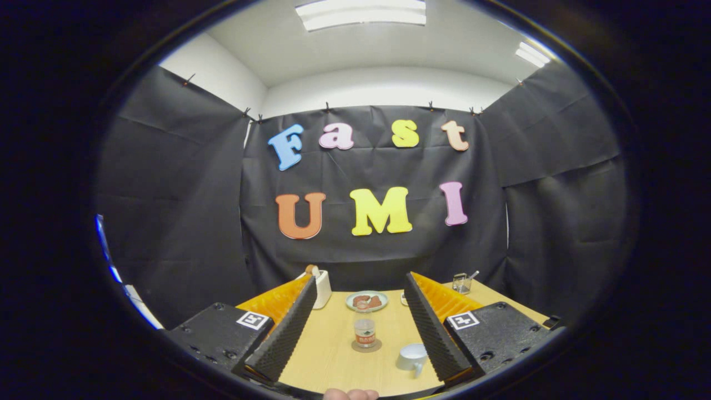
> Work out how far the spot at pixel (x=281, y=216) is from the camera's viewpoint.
Roughly 103 cm.
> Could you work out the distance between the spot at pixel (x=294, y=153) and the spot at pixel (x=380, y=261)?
97 cm
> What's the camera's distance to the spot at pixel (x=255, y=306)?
It's about 8 cm away.
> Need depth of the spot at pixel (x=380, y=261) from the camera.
I'd estimate 99 cm.
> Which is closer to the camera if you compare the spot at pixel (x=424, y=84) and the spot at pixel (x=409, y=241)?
It's the spot at pixel (x=409, y=241).
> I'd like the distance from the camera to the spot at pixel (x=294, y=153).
Roughly 112 cm from the viewpoint.
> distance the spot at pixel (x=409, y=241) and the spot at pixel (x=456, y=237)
Roughly 32 cm in a straight line.
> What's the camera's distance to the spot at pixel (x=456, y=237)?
Maybe 102 cm.
